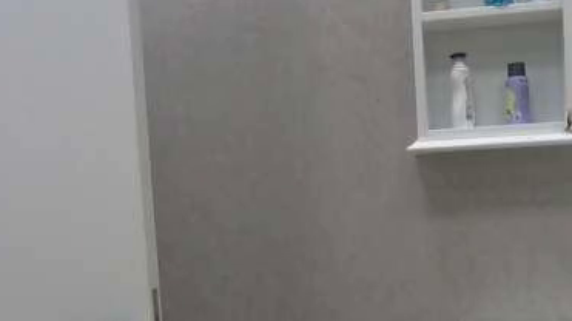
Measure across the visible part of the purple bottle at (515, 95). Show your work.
True size ≈ 2.6 cm
Endpoints: (512, 62), (519, 122)
Apparent size = √((519 − 512)² + (122 − 62)²) = 60 px
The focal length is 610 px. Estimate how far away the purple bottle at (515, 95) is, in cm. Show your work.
Depth = focal length × true size / apparent size = 610 × 2.6 / 60 = 26.4 cm
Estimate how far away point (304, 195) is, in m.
0.287
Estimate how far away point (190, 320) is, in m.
0.298
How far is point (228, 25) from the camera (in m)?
0.287
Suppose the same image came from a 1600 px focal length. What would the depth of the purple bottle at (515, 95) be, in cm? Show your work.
Depth = focal length × true size / apparent size = 1600 × 2.6 / 60 = 69.3 cm
